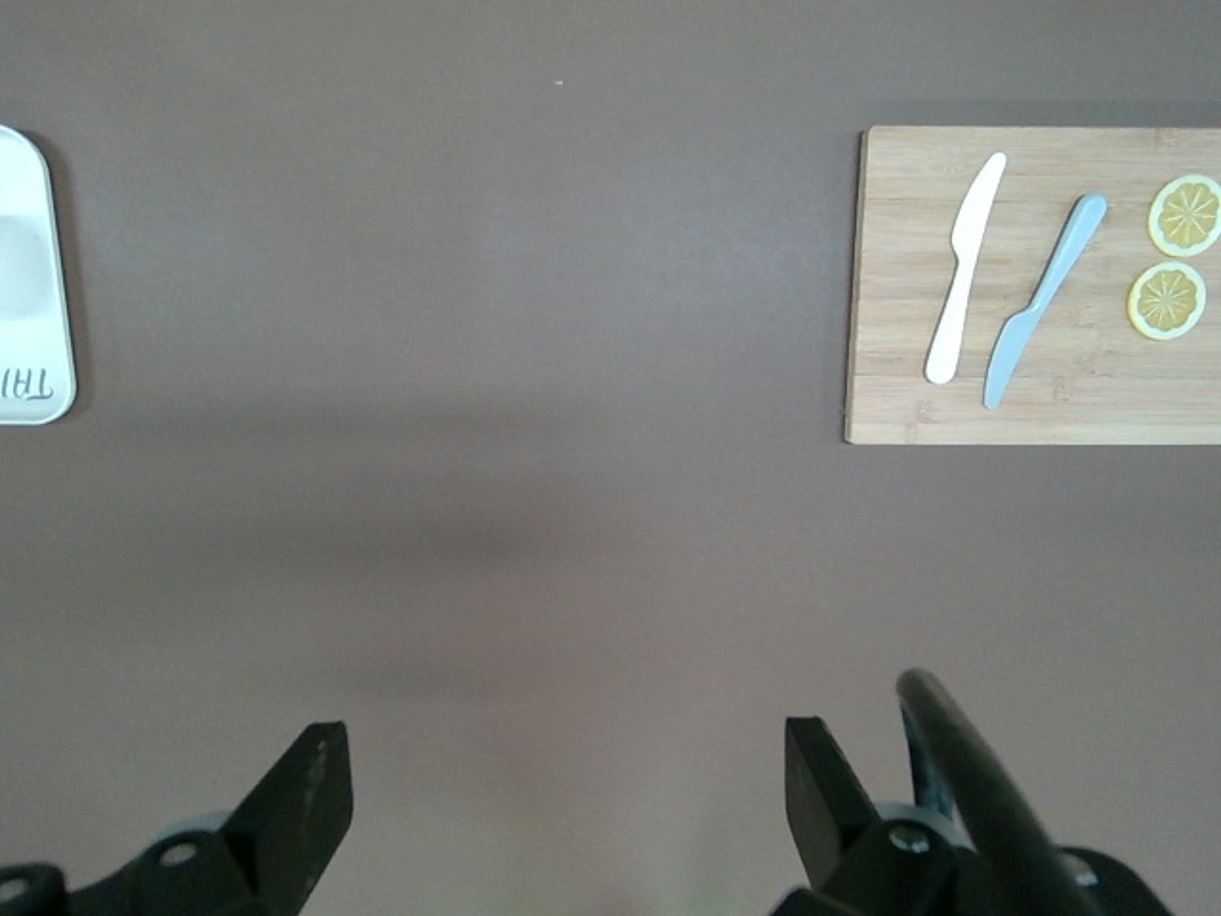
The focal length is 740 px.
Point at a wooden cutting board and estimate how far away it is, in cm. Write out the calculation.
Pixel: (1092, 382)
Edge pixels: (1033, 128), (1033, 441)
Size in the image = 441 - 128 = 313 px
Real size: about 23.5 cm
Distance from the camera = focal length * real size / size in the image = 740 * 23.5 / 313 = 55.6 cm
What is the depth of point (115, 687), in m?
0.624
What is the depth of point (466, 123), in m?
0.546
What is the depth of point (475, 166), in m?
0.552
